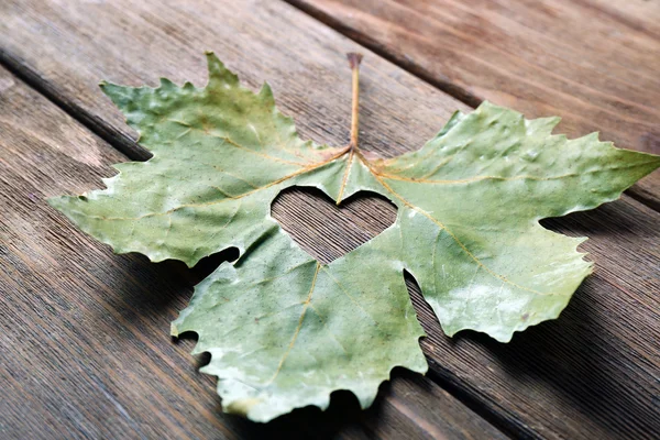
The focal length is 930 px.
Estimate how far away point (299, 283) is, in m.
0.26
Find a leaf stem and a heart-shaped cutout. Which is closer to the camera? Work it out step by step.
Leaf stem: at (355, 98), depth ~ 31.4 cm
Heart-shaped cutout: at (331, 220), depth ~ 28.4 cm
Comparison: 28.4 < 31.4
Closer: heart-shaped cutout
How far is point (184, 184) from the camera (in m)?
0.27
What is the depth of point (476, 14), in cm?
34.7
